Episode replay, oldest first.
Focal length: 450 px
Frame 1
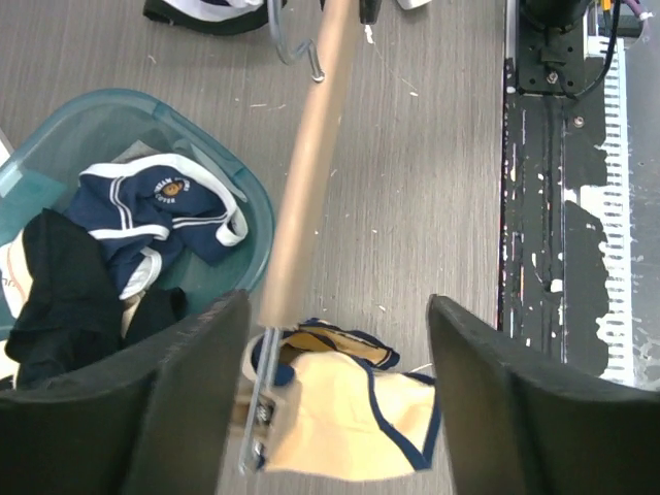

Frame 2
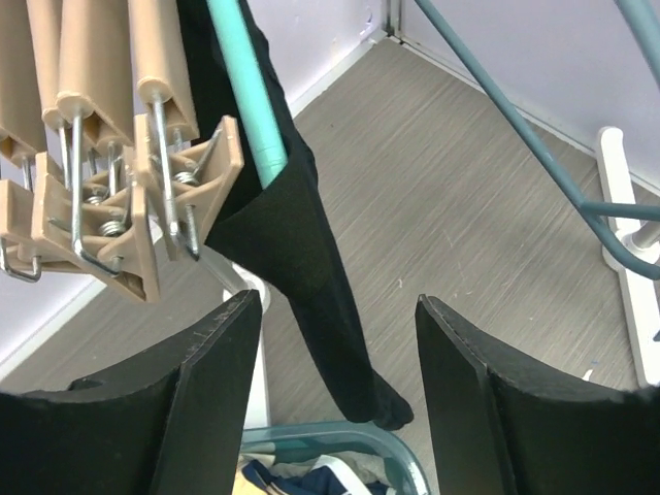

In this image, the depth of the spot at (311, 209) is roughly 16.1 centimeters.
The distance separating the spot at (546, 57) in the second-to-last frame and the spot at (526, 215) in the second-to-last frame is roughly 17.4 centimeters.
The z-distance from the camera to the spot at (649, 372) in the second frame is 49.0 centimeters.
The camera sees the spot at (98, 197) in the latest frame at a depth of 15.8 centimeters.
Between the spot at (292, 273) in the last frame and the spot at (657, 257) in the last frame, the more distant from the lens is the spot at (657, 257) in the last frame.
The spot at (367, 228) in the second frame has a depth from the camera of 62.6 centimeters.
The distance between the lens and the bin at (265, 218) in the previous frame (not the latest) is 38.1 centimeters.
